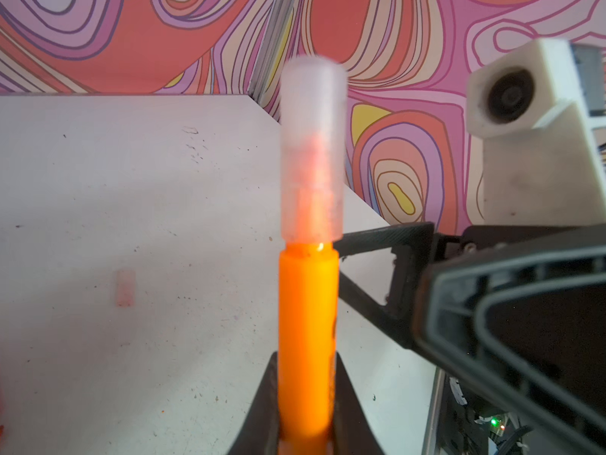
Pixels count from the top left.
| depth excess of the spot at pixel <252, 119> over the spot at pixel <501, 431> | 26.4 centimeters. |
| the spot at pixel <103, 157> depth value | 36.7 centimeters. |
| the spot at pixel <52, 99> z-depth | 38.9 centimeters. |
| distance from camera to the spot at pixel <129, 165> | 37.8 centimeters. |
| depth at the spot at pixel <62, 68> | 41.3 centimeters. |
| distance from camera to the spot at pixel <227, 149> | 51.7 centimeters. |
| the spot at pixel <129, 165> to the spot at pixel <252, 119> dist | 34.4 centimeters. |
